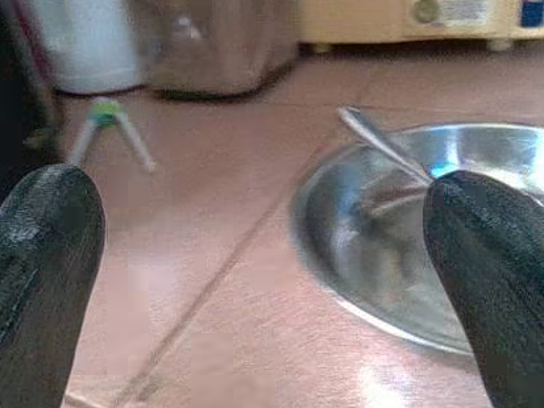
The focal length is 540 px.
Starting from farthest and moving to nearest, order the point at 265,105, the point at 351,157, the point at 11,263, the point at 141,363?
1. the point at 265,105
2. the point at 351,157
3. the point at 141,363
4. the point at 11,263

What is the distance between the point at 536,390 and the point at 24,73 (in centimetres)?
28.1

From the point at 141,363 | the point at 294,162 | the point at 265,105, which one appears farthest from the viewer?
the point at 265,105

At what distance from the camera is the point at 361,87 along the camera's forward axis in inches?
15.66

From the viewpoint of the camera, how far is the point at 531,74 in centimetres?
39.2

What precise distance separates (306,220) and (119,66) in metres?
0.294

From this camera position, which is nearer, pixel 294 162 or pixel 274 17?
pixel 294 162

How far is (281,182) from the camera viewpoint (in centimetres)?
29.5

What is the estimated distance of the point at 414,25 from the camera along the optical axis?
1.414 feet

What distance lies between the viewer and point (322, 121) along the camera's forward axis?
357mm

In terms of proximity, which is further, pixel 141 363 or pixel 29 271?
pixel 141 363

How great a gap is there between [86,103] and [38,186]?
364mm

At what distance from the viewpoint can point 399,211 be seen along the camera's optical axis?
25.7 centimetres

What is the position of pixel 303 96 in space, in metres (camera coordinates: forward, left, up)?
(0.394, -0.023, 0.079)

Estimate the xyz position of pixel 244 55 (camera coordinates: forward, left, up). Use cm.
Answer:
(39.9, 2.2, 11.2)

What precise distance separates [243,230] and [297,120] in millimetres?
128

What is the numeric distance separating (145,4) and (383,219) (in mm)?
259

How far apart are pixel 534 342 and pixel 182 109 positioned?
346 mm

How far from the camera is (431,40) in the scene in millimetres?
466

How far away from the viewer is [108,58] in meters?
0.446

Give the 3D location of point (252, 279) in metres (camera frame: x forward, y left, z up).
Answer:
(0.230, 0.009, -0.033)

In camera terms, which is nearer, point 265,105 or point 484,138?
point 484,138

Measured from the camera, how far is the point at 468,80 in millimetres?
392
